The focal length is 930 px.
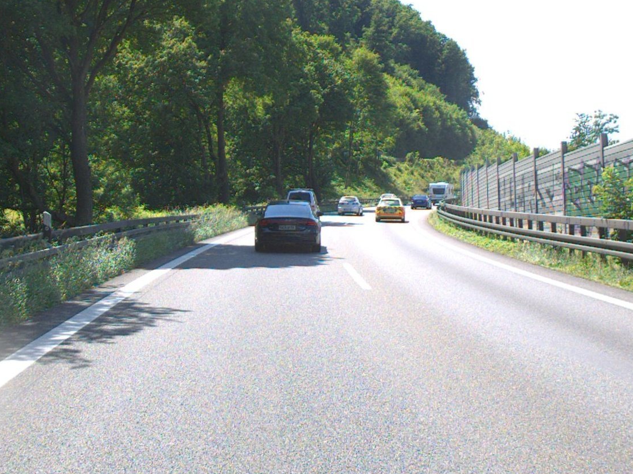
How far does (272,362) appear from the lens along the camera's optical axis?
28.4ft

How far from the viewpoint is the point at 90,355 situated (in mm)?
8820

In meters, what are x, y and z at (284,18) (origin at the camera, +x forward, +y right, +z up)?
(56.01, -1.94, 12.74)

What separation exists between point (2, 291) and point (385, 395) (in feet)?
17.2

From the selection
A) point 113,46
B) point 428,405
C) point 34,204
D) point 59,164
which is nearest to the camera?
point 428,405

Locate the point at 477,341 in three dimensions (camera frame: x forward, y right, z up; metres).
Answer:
(10.42, 1.78, -1.10)

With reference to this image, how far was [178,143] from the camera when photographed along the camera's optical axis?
177 feet

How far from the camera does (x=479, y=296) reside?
1551 centimetres

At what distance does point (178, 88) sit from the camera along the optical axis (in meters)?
53.4

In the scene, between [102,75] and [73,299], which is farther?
[102,75]

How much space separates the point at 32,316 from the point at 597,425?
7.33 metres

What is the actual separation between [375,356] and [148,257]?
1283cm

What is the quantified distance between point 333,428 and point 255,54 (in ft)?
167

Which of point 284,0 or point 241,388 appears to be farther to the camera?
point 284,0

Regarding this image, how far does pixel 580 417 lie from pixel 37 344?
546 centimetres

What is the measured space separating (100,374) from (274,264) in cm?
1359

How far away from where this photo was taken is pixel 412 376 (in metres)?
8.09

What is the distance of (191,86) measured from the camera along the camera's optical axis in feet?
167

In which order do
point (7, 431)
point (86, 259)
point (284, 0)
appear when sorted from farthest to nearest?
1. point (284, 0)
2. point (86, 259)
3. point (7, 431)

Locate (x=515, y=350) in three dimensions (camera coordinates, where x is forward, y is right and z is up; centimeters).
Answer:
(972, 205, -111)

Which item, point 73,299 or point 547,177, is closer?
point 73,299

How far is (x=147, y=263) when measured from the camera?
2093cm

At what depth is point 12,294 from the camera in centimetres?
1109
